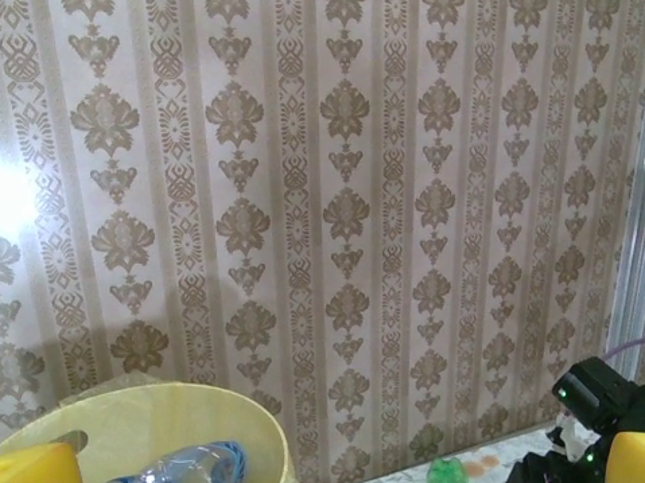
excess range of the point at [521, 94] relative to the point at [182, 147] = 16.3 centimeters.
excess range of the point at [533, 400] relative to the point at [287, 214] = 27.0 centimeters.
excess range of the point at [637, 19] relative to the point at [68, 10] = 28.4 centimeters.
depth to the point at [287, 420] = 75.2 centimeters.
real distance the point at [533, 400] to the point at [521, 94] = 54.7 centimeters.
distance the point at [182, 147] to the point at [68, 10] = 17.1 centimeters.
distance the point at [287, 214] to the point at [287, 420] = 30.5 centimeters.
